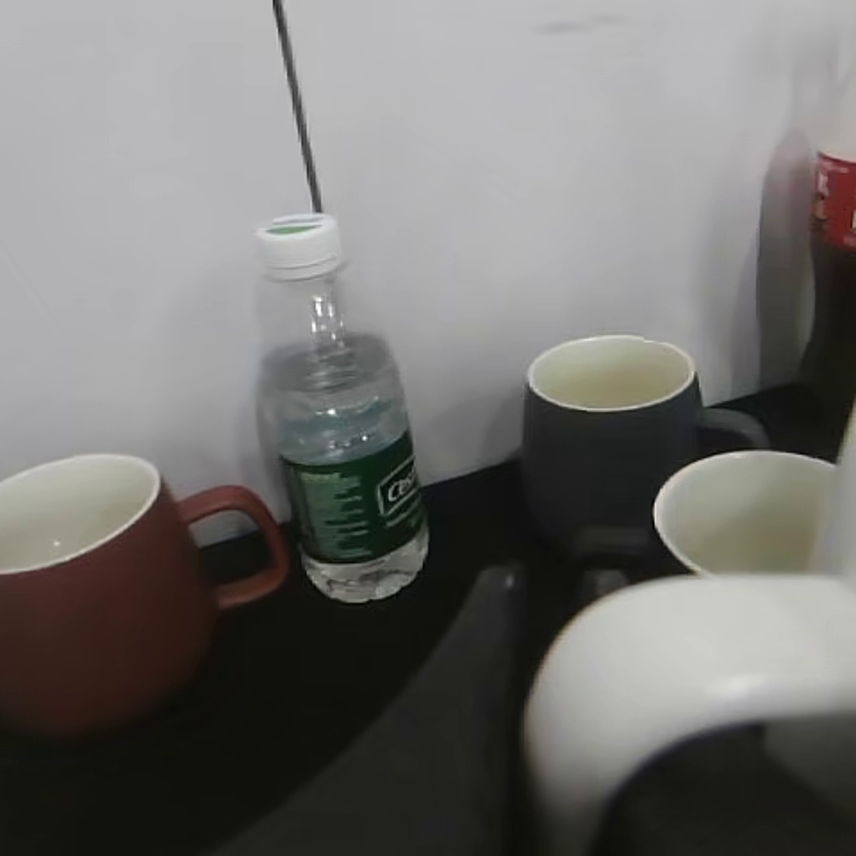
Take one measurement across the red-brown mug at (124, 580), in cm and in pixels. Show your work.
Real size: about 10.4 cm
Edges: (124, 455), (124, 723)
Apparent size = 723 - 455 = 268 px
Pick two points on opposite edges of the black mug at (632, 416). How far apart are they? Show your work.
Real size: about 10.1 cm
Edges: (526, 500), (694, 368)
Apparent size = sqrt((694 - 526)^2 + (500 - 368)^2) = 214 px
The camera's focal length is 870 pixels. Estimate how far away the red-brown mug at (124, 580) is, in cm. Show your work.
Distance = focal length * real size / apparent size = 870 * 10.4 / 268 = 33.8 cm
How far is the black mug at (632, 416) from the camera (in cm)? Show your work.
Distance = focal length * real size / apparent size = 870 * 10.1 / 214 = 41.1 cm
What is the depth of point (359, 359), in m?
0.364
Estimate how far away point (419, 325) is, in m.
0.442
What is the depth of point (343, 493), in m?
0.369
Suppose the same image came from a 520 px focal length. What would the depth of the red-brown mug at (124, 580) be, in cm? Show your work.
Distance = focal length * real size / apparent size = 520 * 10.4 / 268 = 20.2 cm
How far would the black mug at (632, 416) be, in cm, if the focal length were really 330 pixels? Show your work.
Distance = focal length * real size / apparent size = 330 * 10.1 / 214 = 15.6 cm
